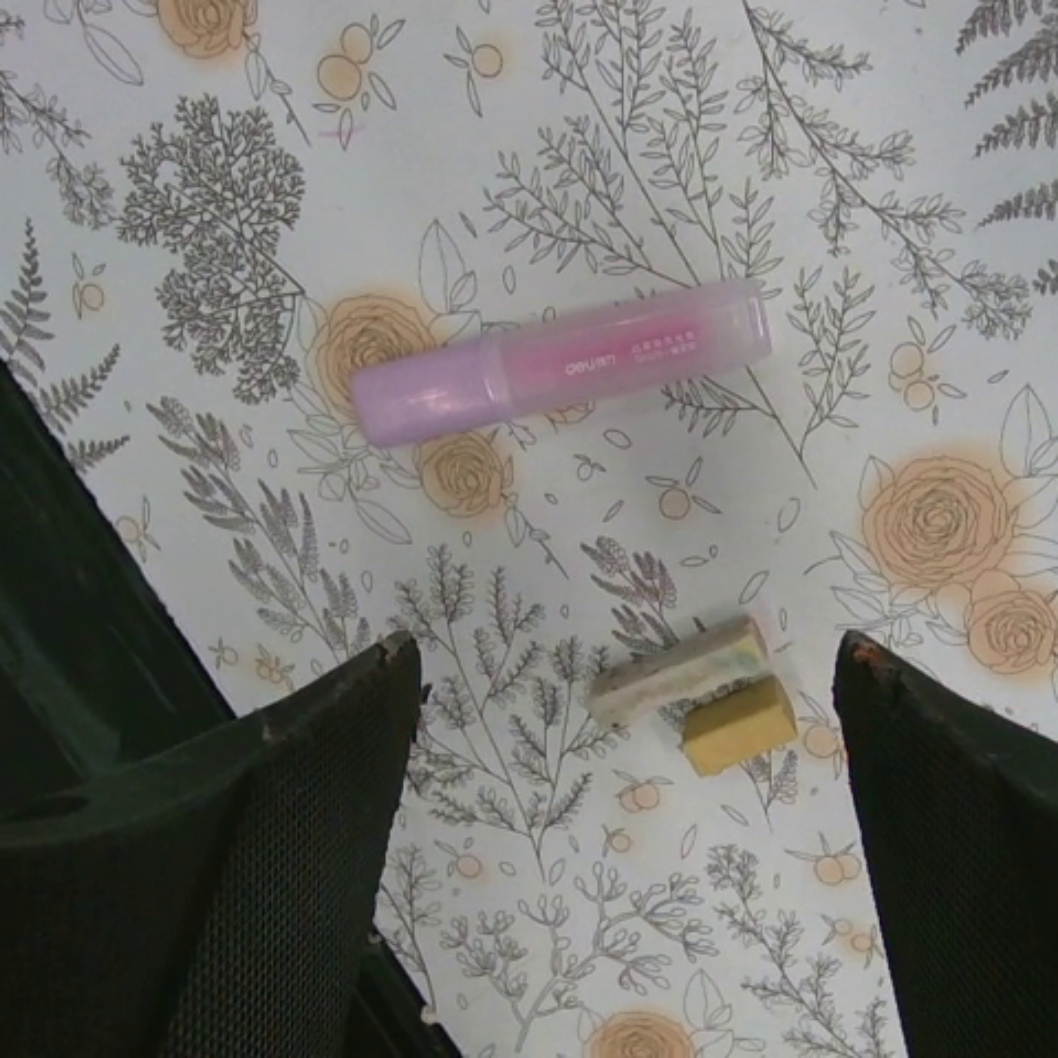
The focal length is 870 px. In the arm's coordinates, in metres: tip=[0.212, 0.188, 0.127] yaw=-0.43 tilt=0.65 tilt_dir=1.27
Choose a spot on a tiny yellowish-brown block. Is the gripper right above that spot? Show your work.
Tiny yellowish-brown block: at (743, 726)
Going straight down, the gripper lands at: (667, 517)
Gap right in the picture: about 0.024 m
Gap up in the picture: about -0.057 m
Picture right, in the arm's axes = (cos(yaw), sin(yaw)) = (cos(-0.43), sin(-0.43)) = (0.909, -0.417)
Picture up, in the arm's axes = (-sin(yaw), cos(yaw)) = (0.417, 0.909)
Move = gap right * picture right + gap up * picture up = 0.024 * (0.909, -0.417) + (-0.057) * (0.417, 0.909) = (-0.002, -0.062) m
Target = tip + move = (0.212, 0.188) + (-0.002, -0.062) = (0.210, 0.126) m
Distance to move = sqrt((-0.002)^2 + (-0.062)^2) = 0.062 m
Lined up (within 0.02 m)? 0.062 >= 0.02, so no
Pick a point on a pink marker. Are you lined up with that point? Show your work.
Pink marker: at (649, 342)
Going straight down, the gripper lands at: (667, 517)
Gap right in the picture: about -0.004 m
Gap up in the picture: about 0.052 m
Picture right, in the arm's axes = (cos(yaw), sin(yaw)) = (cos(-0.43), sin(-0.43)) = (0.909, -0.417)
Picture up, in the arm's axes = (-sin(yaw), cos(yaw)) = (0.417, 0.909)
Move = gap right * picture right + gap up * picture up = -0.004 * (0.909, -0.417) + 0.052 * (0.417, 0.909) = (0.018, 0.049) m
Target = tip + move = (0.212, 0.188) + (0.018, 0.049) = (0.230, 0.237) m
Distance to move = sqrt(0.018^2 + 0.049^2) = 0.052 m
Lined up (within 0.02 m)? 0.052 >= 0.02, so no
